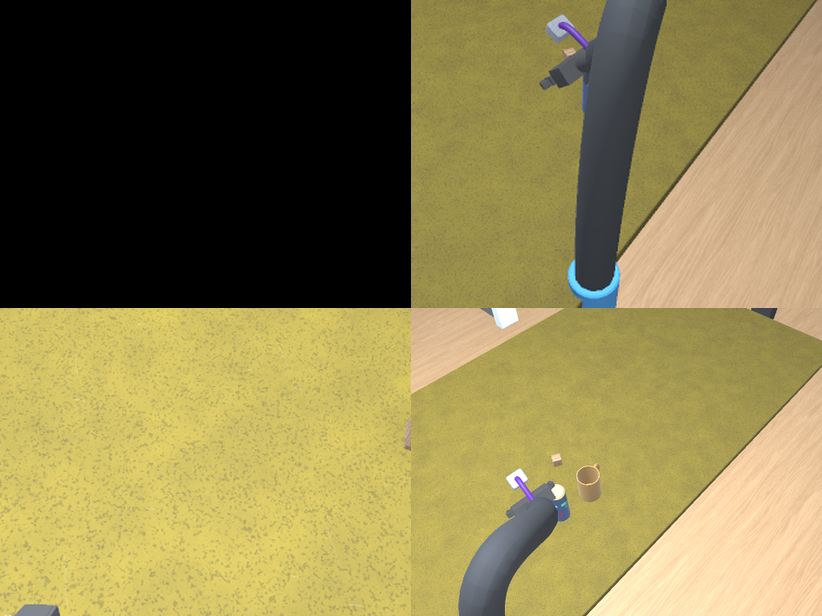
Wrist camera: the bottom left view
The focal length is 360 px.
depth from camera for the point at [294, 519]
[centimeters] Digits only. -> 24.4
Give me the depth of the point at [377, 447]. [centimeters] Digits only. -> 27.3
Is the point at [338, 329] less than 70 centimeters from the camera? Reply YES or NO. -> YES
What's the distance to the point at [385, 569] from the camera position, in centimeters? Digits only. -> 22.9
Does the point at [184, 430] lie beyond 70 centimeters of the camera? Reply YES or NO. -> NO
